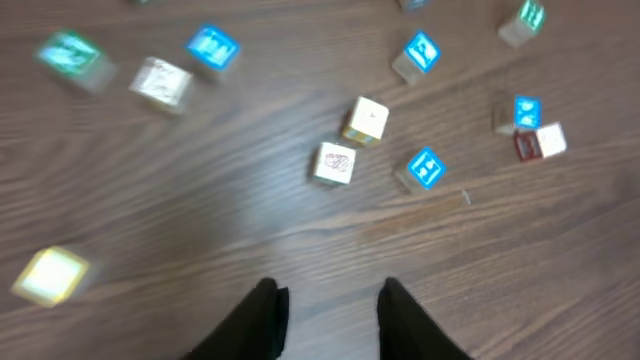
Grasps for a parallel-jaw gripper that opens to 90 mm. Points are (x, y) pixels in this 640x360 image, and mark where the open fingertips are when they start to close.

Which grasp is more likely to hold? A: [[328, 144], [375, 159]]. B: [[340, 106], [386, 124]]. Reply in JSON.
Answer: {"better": "B", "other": "slips"}

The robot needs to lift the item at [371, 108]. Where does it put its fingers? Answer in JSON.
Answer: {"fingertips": [[336, 114], [384, 135]]}

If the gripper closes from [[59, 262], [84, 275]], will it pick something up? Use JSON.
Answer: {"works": false, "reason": "too_narrow"}

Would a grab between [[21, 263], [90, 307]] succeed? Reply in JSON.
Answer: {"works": true}

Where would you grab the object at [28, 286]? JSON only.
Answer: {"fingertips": [[38, 250], [104, 286]]}

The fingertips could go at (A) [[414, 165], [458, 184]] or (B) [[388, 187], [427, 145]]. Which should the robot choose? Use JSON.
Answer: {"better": "B", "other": "finger_hits_object"}

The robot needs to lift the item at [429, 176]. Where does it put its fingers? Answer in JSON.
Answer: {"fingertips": [[390, 145], [439, 193]]}

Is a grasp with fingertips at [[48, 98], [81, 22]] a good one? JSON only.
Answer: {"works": true}

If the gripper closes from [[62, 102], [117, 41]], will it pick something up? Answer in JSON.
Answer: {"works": true}

